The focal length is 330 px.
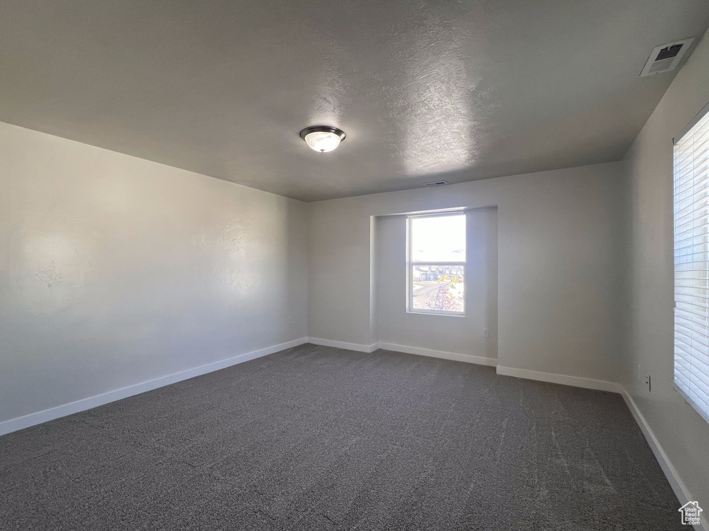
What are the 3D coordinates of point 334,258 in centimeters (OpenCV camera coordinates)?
(-36, -12, 572)

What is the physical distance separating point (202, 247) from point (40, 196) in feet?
5.30

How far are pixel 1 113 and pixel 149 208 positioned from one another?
4.43ft

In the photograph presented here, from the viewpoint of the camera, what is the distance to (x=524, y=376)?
4113mm

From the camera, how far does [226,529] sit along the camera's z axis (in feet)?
5.56

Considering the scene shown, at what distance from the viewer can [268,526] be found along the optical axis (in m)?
1.72

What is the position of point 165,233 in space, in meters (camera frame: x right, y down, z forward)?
(-2.24, -0.38, 3.85)

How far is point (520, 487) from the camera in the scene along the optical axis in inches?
79.9

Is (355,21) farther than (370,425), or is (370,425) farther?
(370,425)

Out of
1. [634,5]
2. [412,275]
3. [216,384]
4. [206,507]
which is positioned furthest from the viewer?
[412,275]

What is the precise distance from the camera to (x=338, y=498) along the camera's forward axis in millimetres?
1931

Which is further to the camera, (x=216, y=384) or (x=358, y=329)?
(x=358, y=329)

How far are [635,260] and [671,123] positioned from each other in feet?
4.51

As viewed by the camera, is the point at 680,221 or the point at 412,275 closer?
the point at 680,221

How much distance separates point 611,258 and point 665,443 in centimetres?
213

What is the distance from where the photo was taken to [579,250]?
3844 millimetres

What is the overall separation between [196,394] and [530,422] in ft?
11.0

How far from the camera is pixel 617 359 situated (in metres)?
3.63

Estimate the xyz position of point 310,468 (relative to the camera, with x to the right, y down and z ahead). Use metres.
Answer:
(-0.30, 1.39, 2.23)

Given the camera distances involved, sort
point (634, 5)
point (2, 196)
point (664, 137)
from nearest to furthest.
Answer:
point (634, 5) < point (664, 137) < point (2, 196)

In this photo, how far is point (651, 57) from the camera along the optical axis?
5.88 ft

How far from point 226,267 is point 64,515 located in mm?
3080

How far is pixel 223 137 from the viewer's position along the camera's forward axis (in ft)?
9.74
